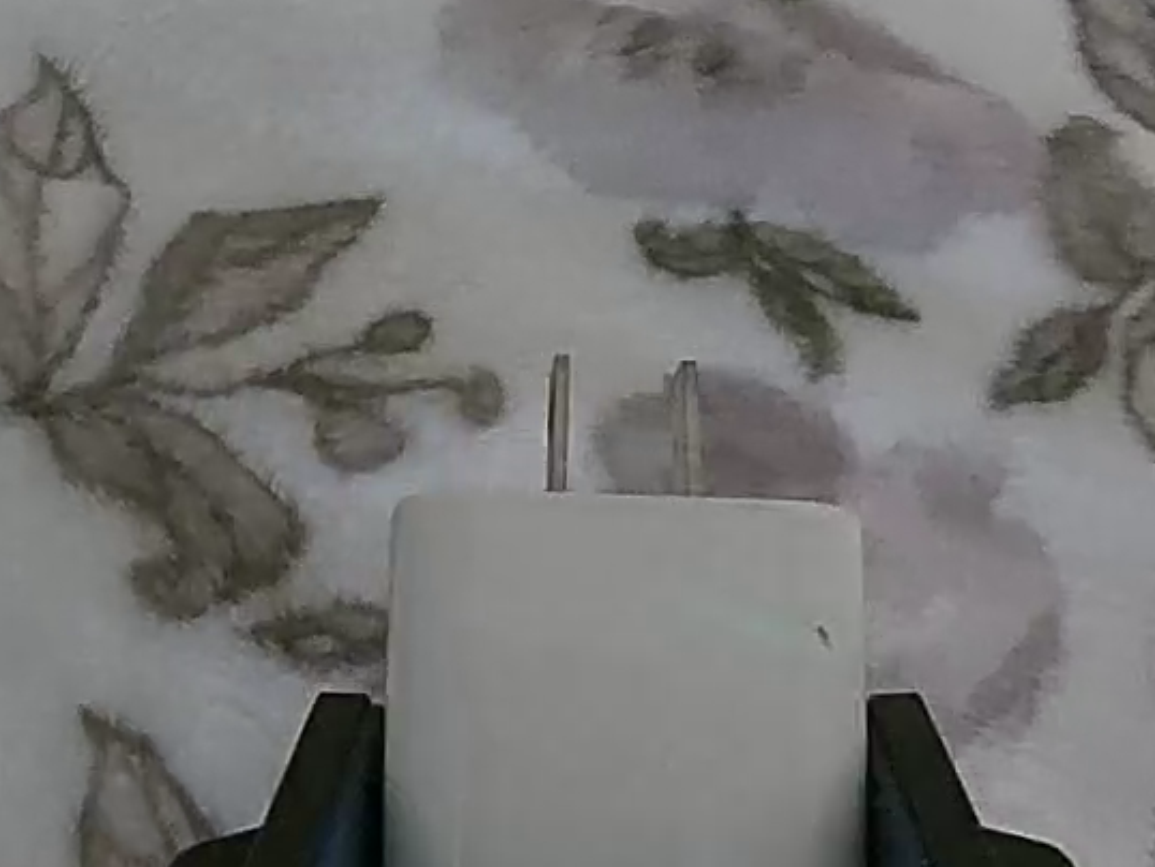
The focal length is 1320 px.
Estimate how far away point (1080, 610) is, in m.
0.171
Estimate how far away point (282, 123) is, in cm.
16.5
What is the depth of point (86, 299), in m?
0.157
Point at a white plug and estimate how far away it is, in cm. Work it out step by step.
Position in the image: (617, 685)
Opposite edges: (387, 673), (864, 673)
Apparent size = 864 - 387 = 477 px
Physical size ≈ 4.0 cm
Distance from the camera = focal length * physical size / apparent size = 1320 * 4.0 / 477 = 11.1 cm
